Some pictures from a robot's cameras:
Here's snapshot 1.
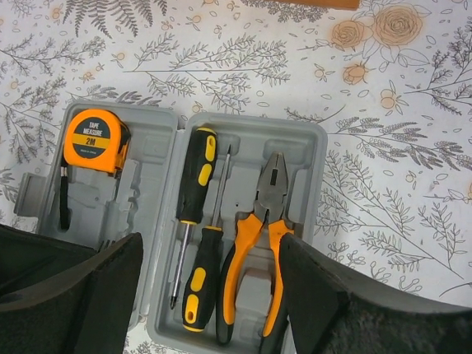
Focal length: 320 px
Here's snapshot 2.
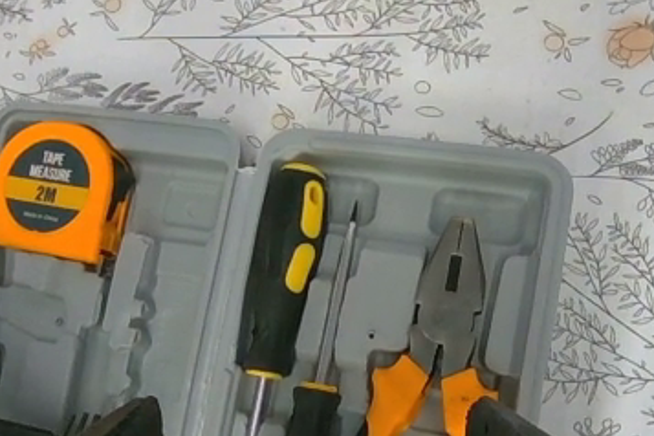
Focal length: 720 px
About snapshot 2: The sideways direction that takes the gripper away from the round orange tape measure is right.
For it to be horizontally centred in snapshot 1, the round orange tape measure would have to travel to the right.
